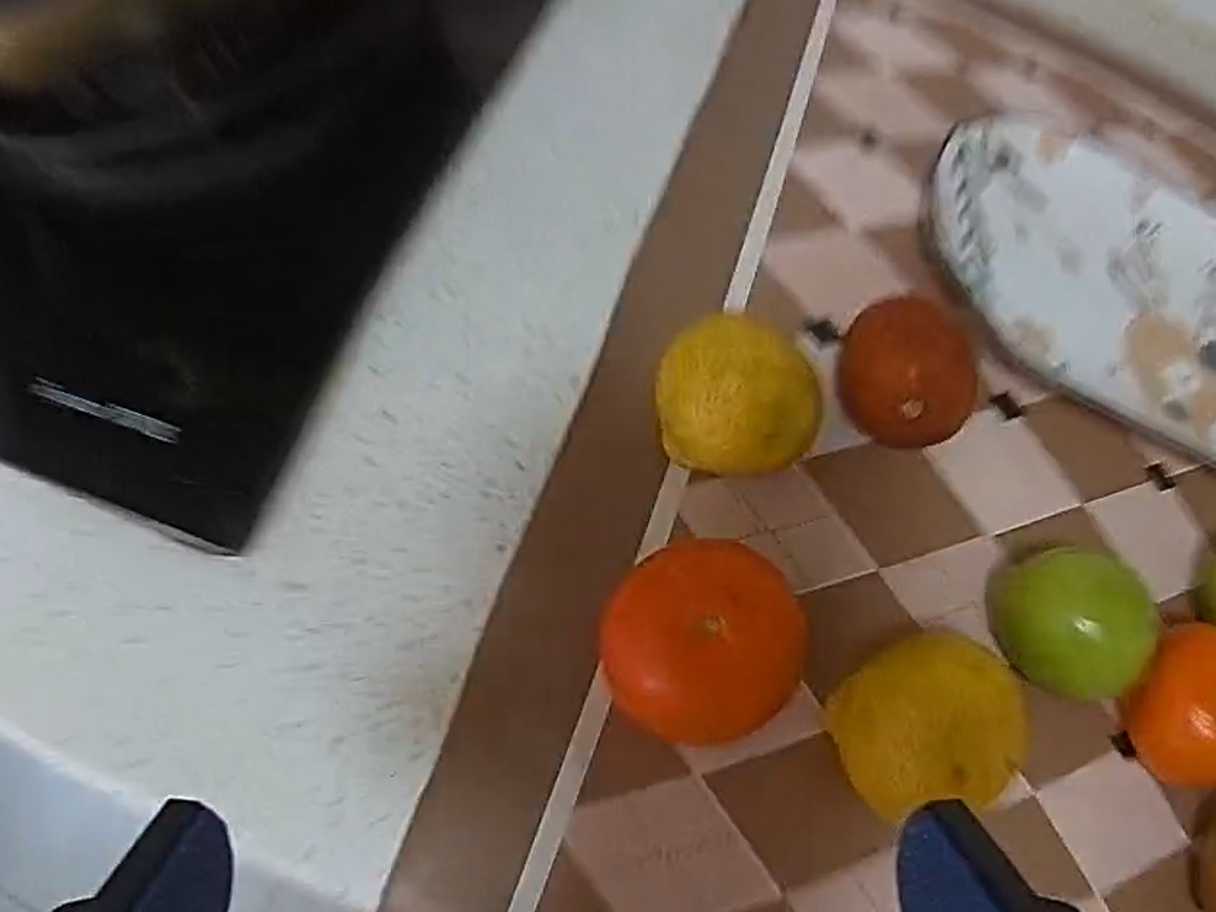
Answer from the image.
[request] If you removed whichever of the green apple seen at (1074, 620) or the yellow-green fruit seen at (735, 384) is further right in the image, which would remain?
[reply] The yellow-green fruit.
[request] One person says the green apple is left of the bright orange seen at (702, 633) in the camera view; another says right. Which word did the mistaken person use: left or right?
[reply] Left.
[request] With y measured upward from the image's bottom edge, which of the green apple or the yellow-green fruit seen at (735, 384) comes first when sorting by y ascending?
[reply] The green apple.
